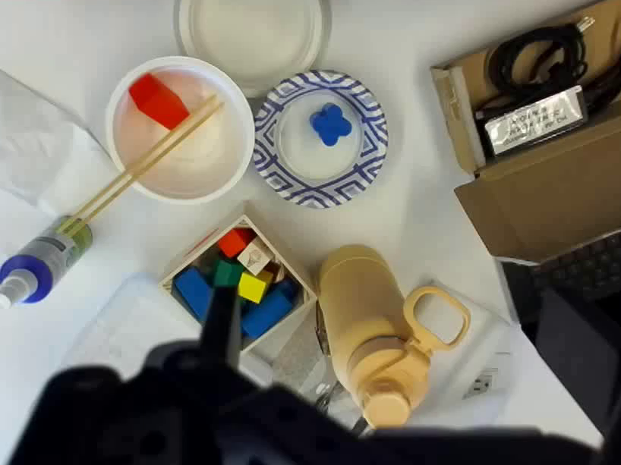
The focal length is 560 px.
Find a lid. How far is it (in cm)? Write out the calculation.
Pixel: (250, 13)
Endpoints: (179, 32), (323, 32)
Size in the image = 323 - 179 = 144 px
True size ≈ 15.0 cm
Depth = focal length · true size / size in the image = 560 · 15.0 / 144 = 58.3 cm
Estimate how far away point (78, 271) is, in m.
0.682
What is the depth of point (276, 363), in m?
0.690
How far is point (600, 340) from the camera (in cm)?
12.8
